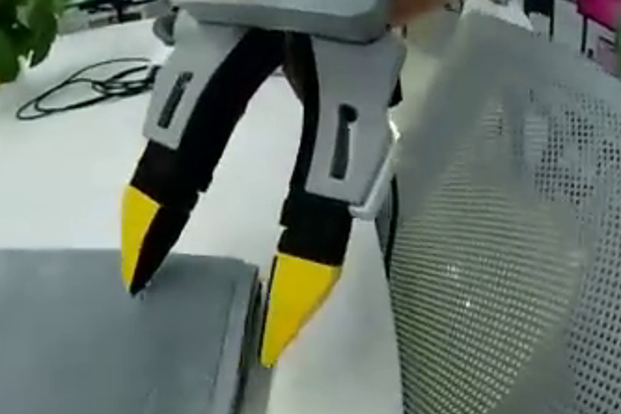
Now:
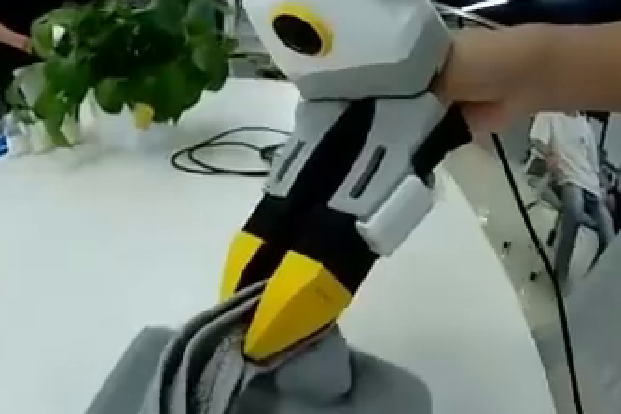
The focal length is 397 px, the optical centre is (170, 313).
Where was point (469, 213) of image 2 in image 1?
hidden
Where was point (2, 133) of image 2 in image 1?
out of view
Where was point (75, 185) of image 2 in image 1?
out of view
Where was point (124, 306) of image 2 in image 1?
out of view
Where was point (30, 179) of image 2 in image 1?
out of view
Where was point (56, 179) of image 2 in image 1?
out of view
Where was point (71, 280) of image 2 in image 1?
out of view
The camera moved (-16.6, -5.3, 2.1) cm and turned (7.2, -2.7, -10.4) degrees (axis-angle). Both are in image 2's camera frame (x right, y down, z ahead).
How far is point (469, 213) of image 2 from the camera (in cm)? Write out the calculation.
Match in image 1: hidden, so can't triangulate
Depth ≈ 44.7 cm
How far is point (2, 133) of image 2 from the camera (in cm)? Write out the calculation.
Match in image 1: out of view, so can't triangulate
Depth ≈ 67.7 cm
